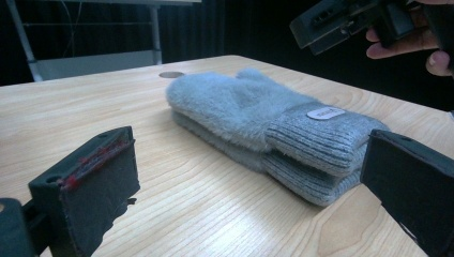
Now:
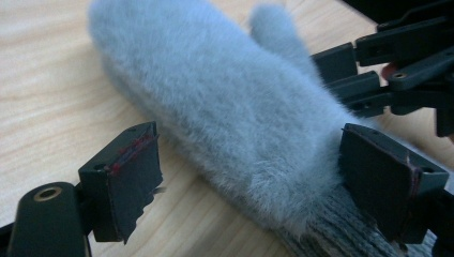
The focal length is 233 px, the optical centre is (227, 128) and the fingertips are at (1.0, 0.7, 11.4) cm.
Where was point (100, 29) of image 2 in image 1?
[170, 93]
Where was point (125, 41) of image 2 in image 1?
[180, 94]
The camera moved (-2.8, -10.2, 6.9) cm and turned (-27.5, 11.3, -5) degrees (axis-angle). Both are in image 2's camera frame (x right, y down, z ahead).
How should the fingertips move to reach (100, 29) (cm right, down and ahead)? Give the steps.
Match in image 1: (170, 93)
Lens distortion: small
Corrected for the turn = (170, 93) rotated by (27.5, -11.3, 5) degrees = (107, -61)
Shift in y = -61 − 29 = -90 px
Pixels from centre = -61 − 128 = -189 px
Depth = (focal length × move down − pixels from centre × move ahead) ÷ shift = (233 × (-10.2) − (-189) × 6.9) ÷ (-90) = (-2376.6 − (-1304.1)) ÷ (-90) = -1072.5 ÷ (-90) = 11.9 cm
Right of the camera = (x − centre x) × depth ÷ focal length = (100 − 227) × 11.9 ÷ 233 = -6.5 cm
Down from the camera = (y − centre y) × depth ÷ focal length = (29 − 128) × 11.9 ÷ 233 = -5.1 cm
Offset = (right, down, depth) − fingertips = (-6.5, -5.1, 11.9) − (1.0, 0.7, 11.4) = (-7.5, -5.8, 0.5) cm
Is that point where the fingertips would close? no
